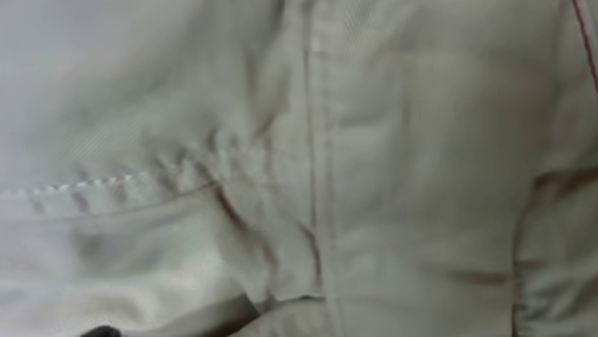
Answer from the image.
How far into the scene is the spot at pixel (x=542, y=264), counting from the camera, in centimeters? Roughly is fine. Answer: About 17 centimeters.
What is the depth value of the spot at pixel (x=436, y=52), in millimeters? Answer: About 173 millimeters.
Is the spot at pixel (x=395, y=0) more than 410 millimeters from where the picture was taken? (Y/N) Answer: N.
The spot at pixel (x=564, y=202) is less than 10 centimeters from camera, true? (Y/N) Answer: N.
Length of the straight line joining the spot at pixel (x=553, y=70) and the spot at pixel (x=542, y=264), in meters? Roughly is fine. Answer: About 0.06 meters.
